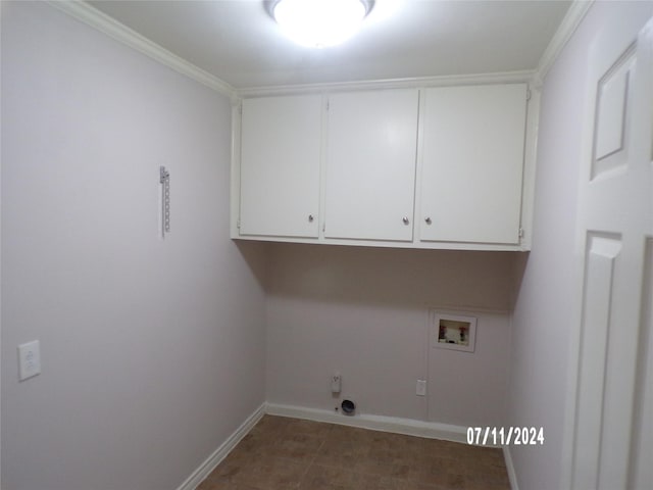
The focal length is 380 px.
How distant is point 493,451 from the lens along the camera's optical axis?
2.44 m

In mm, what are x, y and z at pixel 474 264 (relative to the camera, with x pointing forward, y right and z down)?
(2494, 984, 132)

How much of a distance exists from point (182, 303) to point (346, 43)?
4.81 ft

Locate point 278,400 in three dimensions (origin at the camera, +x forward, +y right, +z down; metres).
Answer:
(2.89, -0.37, 1.20)

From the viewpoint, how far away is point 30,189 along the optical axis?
3.90ft

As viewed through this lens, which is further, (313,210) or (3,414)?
(313,210)

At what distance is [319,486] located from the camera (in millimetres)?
2090

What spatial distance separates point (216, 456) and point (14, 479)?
125cm

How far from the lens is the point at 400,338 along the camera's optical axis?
2.65 meters

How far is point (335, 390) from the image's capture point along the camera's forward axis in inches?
108

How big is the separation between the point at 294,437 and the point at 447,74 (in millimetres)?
2434

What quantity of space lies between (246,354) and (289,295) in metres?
0.52

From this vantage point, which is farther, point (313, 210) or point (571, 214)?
point (313, 210)

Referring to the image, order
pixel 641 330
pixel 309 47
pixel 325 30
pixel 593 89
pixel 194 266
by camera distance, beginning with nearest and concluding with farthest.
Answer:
1. pixel 641 330
2. pixel 593 89
3. pixel 325 30
4. pixel 309 47
5. pixel 194 266

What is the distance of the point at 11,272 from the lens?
1145mm

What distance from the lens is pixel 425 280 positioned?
8.49 ft

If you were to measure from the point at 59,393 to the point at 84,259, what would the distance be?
0.47 m

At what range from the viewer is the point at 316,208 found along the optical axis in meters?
2.23

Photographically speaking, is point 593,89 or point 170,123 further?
point 170,123

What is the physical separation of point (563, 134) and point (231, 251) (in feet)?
6.01

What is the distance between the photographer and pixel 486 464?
7.52 ft

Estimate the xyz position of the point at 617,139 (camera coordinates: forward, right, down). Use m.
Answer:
(0.69, 0.53, -0.19)

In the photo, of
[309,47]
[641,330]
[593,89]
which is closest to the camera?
[641,330]
